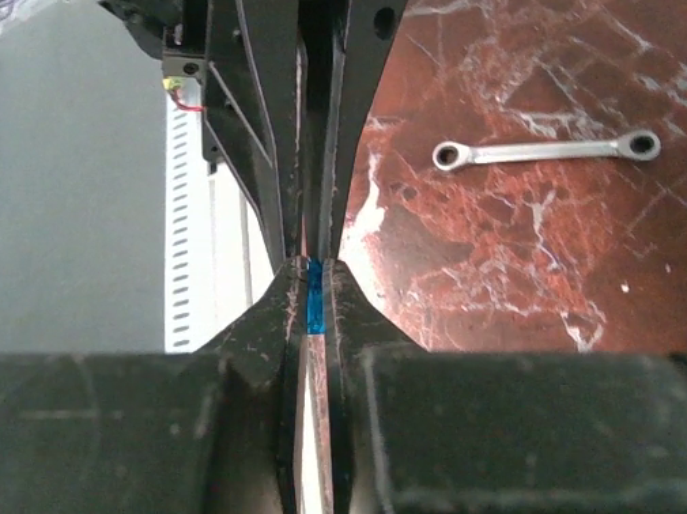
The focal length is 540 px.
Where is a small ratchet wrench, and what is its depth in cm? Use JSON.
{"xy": [640, 144], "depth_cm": 32.2}
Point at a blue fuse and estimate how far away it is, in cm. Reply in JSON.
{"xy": [313, 269], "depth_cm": 13.5}
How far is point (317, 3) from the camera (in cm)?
15.9
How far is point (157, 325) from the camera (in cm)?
44.8
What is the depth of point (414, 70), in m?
0.422
